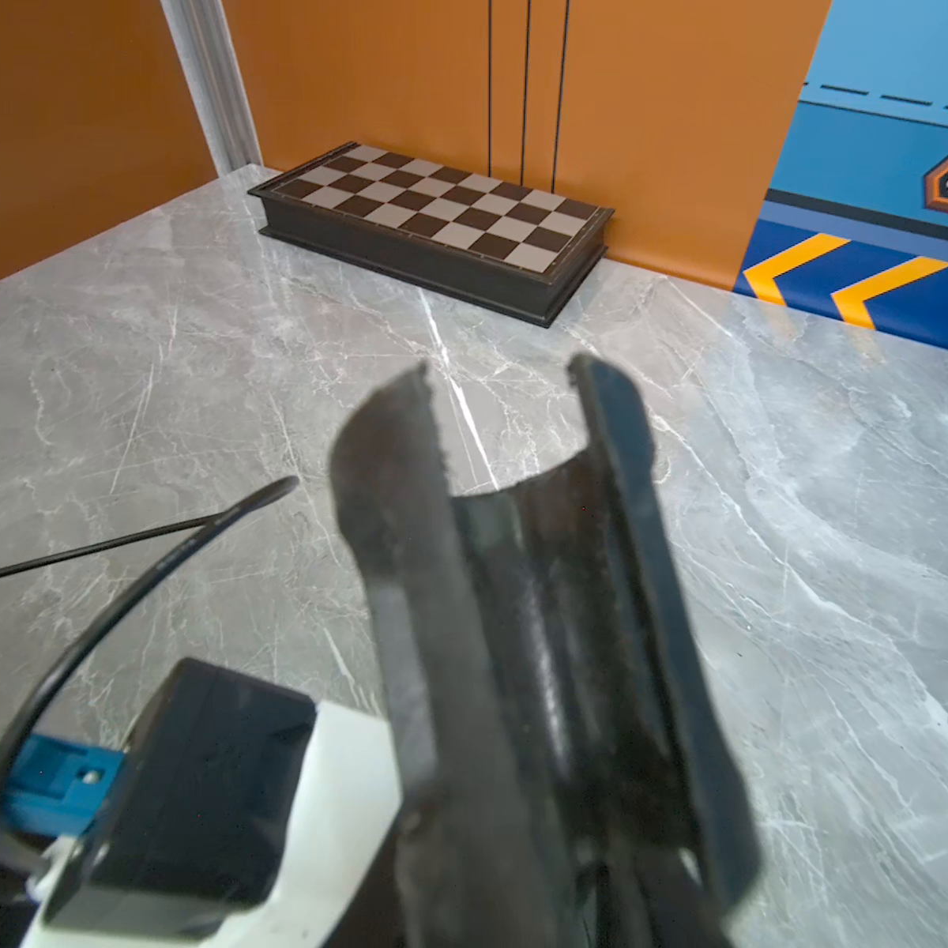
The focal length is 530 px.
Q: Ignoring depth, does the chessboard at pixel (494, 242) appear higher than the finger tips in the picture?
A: Yes.
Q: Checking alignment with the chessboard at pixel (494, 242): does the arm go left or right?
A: For the chessboard at pixel (494, 242), it's left.
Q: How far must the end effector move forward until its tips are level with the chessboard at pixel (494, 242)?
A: Still 432 millimetres.
